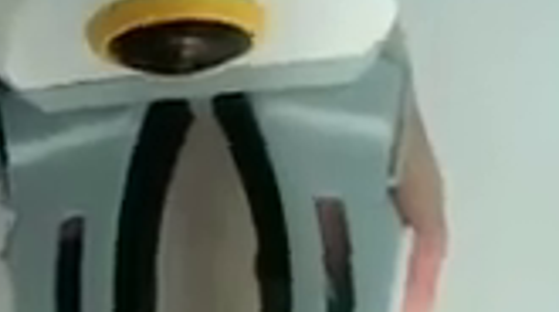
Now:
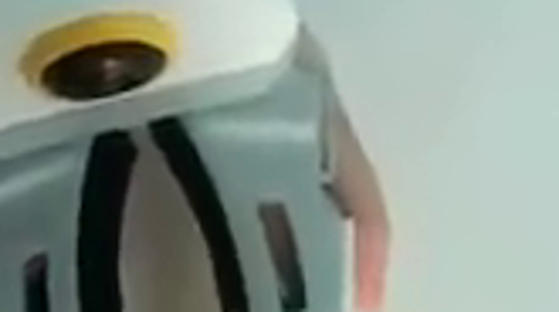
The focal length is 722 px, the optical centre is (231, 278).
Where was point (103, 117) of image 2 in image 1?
[167, 88]
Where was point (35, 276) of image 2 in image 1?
[69, 241]
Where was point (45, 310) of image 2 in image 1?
[76, 279]
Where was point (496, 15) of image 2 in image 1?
out of view
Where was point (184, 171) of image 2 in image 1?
[244, 152]
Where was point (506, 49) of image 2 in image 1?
out of view
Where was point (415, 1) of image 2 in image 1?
out of view
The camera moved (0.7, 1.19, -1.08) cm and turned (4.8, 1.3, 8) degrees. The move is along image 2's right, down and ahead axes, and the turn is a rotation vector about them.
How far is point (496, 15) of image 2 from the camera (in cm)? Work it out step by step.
Same point in image 1: out of view, so can't triangulate
Estimated depth ≈ 24.3 cm
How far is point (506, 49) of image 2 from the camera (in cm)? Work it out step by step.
Same point in image 1: out of view, so can't triangulate
Estimated depth ≈ 24.2 cm
